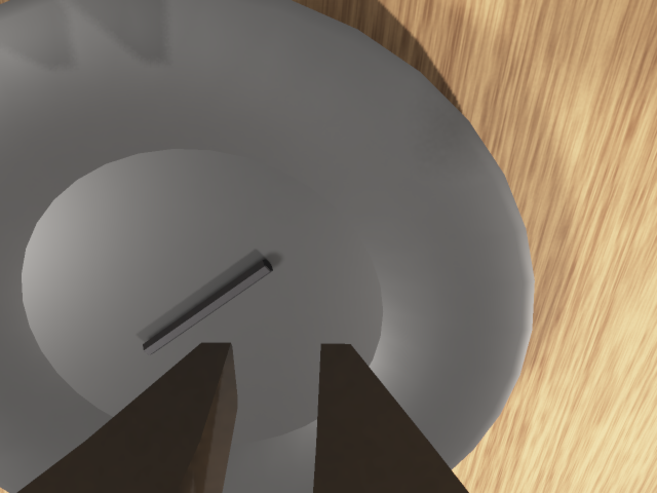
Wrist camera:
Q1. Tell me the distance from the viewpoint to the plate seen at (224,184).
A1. 15cm

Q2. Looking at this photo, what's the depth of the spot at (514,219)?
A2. 14cm

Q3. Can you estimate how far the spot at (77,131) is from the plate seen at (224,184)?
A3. 4cm

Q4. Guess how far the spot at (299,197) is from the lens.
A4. 15cm

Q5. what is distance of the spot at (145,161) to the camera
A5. 15cm

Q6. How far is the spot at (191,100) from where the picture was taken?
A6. 13cm

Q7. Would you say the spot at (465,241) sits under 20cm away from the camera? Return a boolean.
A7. true

